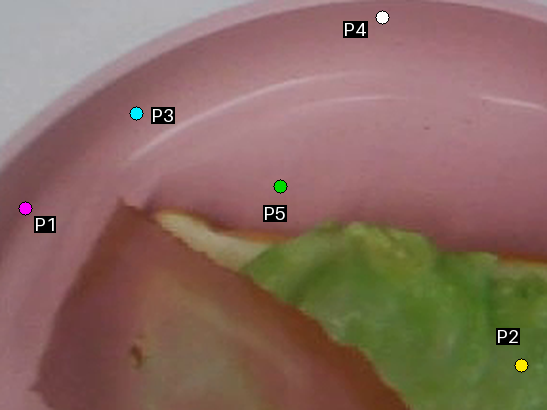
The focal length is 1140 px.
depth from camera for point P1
9.1 in
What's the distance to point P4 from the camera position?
9.1 in
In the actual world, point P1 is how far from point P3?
1.1 in
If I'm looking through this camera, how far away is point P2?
8.7 in
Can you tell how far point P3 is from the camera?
9.2 in
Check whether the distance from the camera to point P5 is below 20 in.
yes
